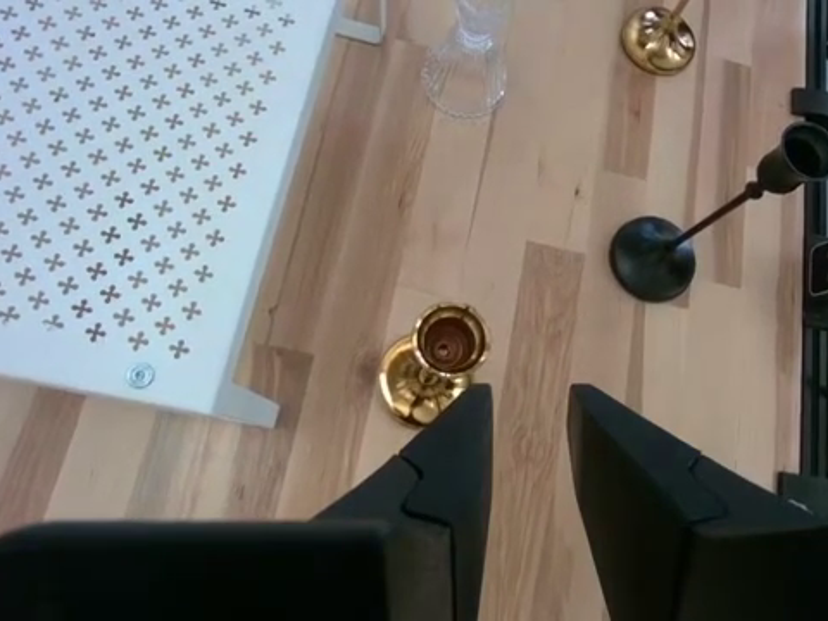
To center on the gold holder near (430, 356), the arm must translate left.
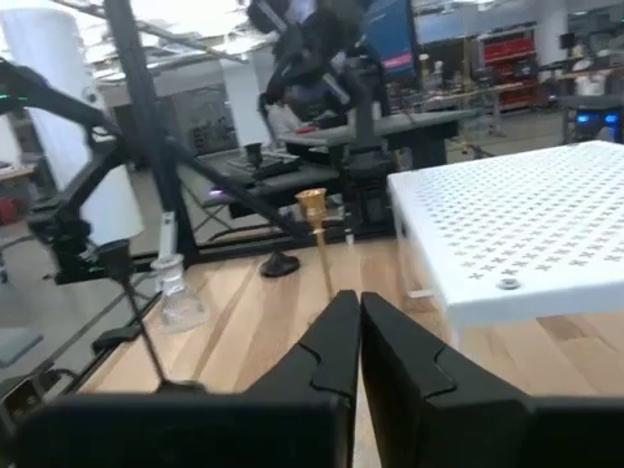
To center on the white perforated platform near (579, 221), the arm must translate right.
